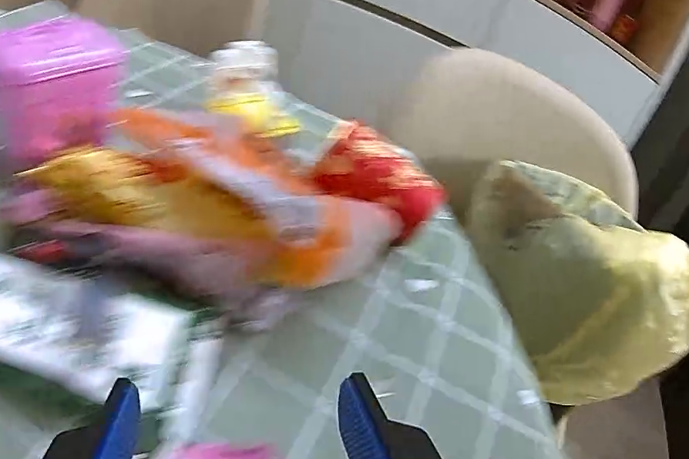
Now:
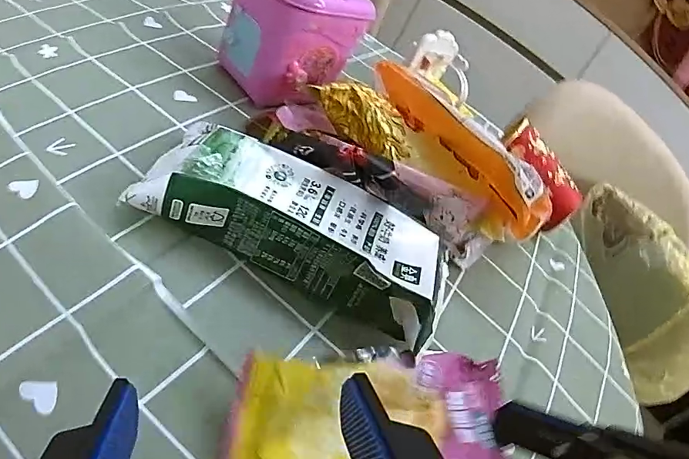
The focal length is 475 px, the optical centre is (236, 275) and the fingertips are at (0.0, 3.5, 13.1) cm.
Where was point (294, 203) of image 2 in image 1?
[6, 322]
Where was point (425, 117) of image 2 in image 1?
[175, 165]
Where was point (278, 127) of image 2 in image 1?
[10, 224]
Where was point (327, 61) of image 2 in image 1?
[78, 126]
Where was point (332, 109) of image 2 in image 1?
[55, 190]
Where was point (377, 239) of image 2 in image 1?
[99, 341]
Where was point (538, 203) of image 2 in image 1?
[323, 240]
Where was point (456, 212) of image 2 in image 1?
[224, 271]
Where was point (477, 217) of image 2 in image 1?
[262, 266]
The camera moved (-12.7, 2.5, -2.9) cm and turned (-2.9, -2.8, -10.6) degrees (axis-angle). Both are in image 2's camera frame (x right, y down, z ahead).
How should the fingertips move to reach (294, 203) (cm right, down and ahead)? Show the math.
In image 1: (6, 322)
Lens distortion: too large to triangulate
Estimated depth ≈ 21.8 cm
Right of the camera = (x - centre x) × depth / focal length = (294 - 236) × 21.8 / 475 = 2.7 cm
Down from the camera = (y - centre y) × depth / focal length = (203 - 275) × 21.8 / 475 = -3.3 cm
From the fingertips = (right, down, depth) - fingertips = (2.7, -3.3, 21.8) - (0.0, 3.5, 13.1) = (2.7, -6.8, 8.7) cm
Between the fingers? no
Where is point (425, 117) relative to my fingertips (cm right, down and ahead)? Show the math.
In image 1: (175, 165)
Lens distortion: too large to triangulate
Estimated depth ≈ 27.2 cm
Right of the camera ≈ 12.0 cm
Down from the camera ≈ -10.0 cm
From the fingertips = (right, down, depth) - fingertips = (12.0, -10.0, 27.2) - (0.0, 3.5, 13.1) = (12.0, -13.5, 14.1) cm
Between the fingers? no
